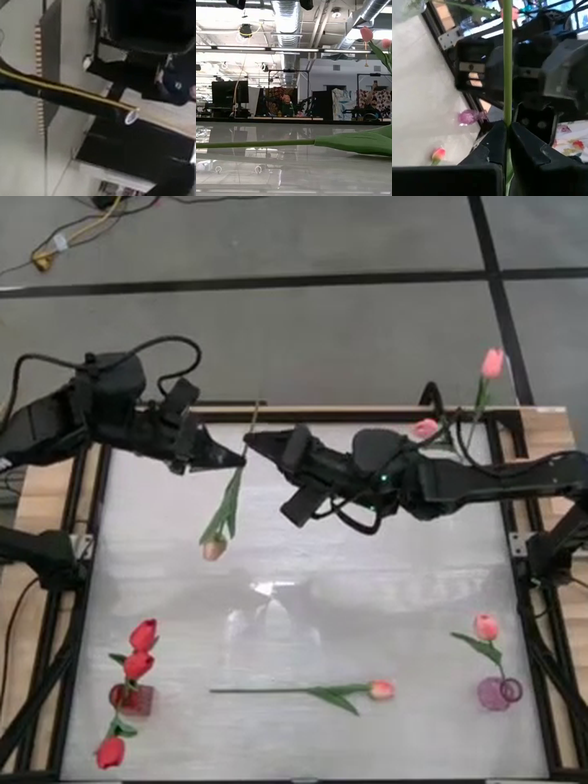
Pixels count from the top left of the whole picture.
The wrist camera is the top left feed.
the depth at pixel <10, 83>?
Answer:
3.10m
please estimate depth for pixel <42, 44>
Answer:
4.15m
From the camera's point of view, which is nearer: pixel <46, 128> or pixel <38, 5>?
Answer:
Pixel <38, 5>
Which of pixel <71, 170> and pixel <18, 148> is at the greater distance from the camera?
Answer:
Pixel <71, 170>
